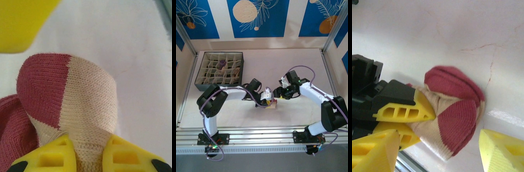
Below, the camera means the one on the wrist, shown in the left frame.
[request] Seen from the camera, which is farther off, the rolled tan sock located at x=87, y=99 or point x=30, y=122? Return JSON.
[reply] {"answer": "point x=30, y=122"}
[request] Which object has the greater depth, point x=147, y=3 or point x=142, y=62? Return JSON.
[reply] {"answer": "point x=147, y=3"}
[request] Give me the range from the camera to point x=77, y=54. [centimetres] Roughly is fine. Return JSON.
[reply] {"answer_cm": 16}
